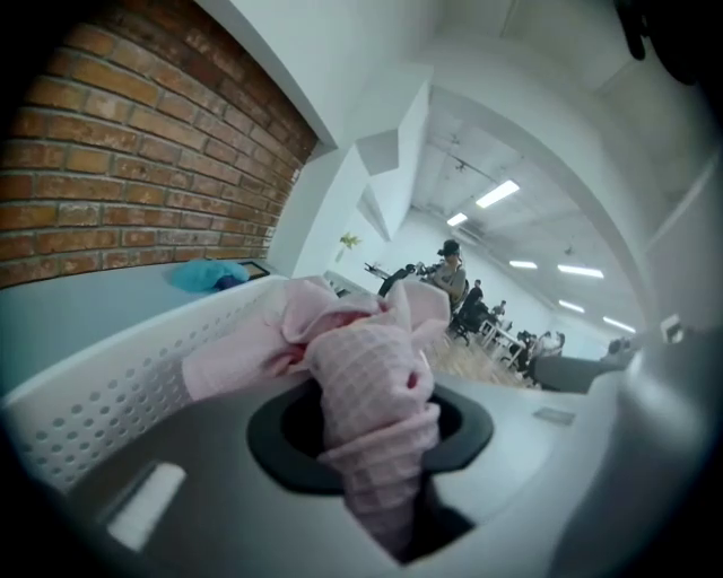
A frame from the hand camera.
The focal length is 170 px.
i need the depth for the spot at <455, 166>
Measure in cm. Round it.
Depth: 254 cm.

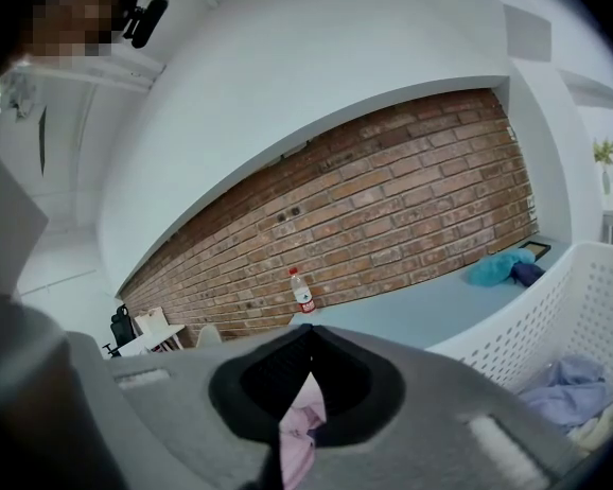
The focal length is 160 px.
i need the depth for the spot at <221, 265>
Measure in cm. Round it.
Depth: 85 cm.

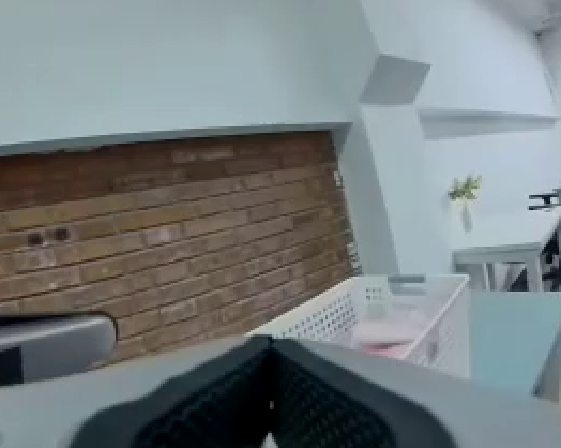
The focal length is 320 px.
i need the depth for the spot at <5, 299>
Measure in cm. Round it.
Depth: 68 cm.

